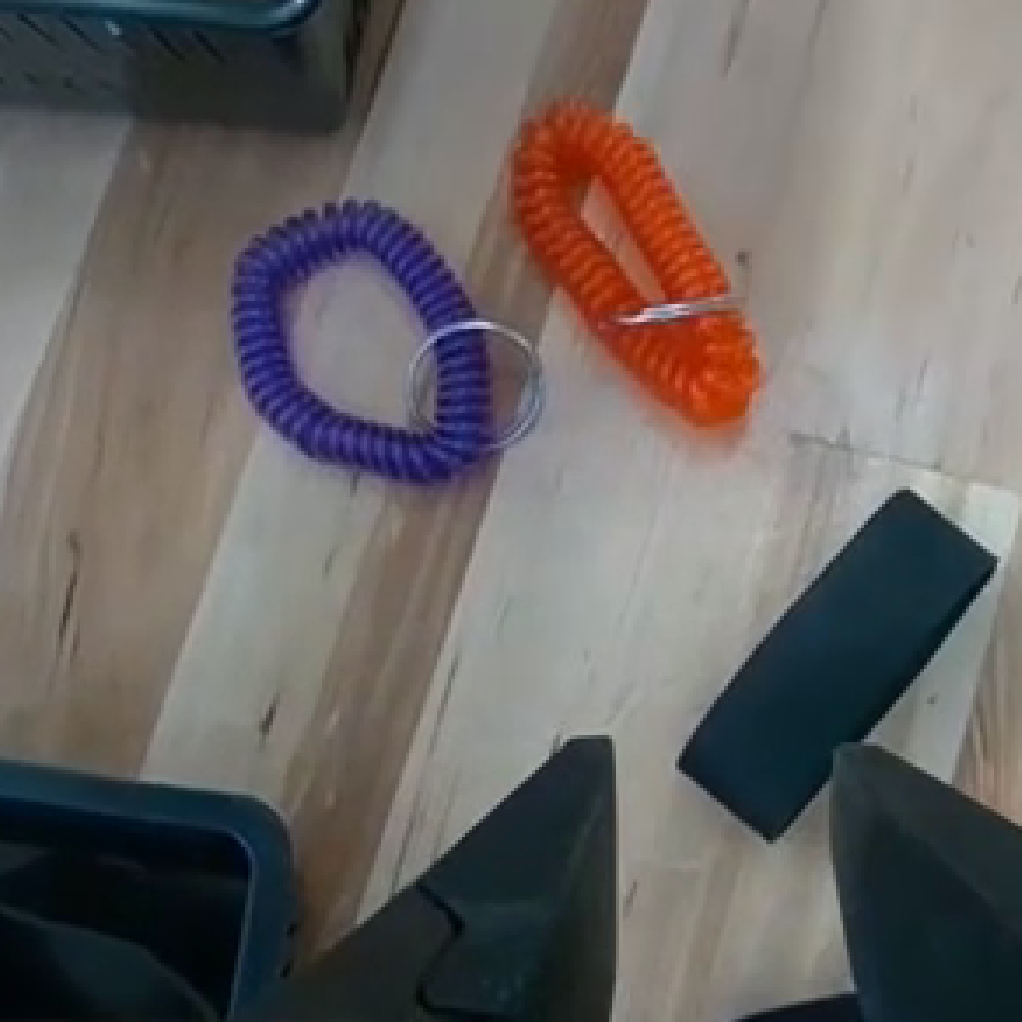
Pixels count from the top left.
Query: After applying np.flipud to the image, which would appear lower, the purple coil near 320,236 or the black strip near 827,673?
Result: the purple coil
Query: From the camera's view, would pushing the purple coil near 320,236 on its left side make it slide toward the black strip?
Result: yes
Query: Suppose the purple coil near 320,236 is centered in the frame; which way should the camera turn to center the black strip instead, left or right?
Result: right
